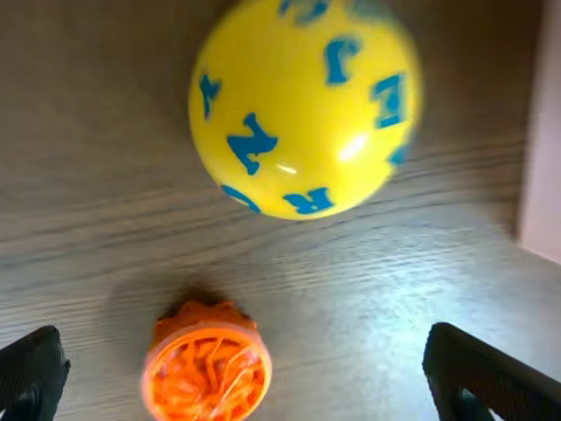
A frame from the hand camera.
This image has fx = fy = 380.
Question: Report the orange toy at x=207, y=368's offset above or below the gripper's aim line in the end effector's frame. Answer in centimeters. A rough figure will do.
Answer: Go 5 centimeters down.

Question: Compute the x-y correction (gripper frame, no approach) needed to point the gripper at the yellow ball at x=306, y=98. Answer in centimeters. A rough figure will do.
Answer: Shift 1 centimeter right and 6 centimeters up.

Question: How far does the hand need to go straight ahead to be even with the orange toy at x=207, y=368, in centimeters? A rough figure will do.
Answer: 3 centimeters.

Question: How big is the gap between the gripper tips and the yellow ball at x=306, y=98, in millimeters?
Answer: approx 61 millimeters

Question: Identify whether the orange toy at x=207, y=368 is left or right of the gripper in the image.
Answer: Confirmed: left.

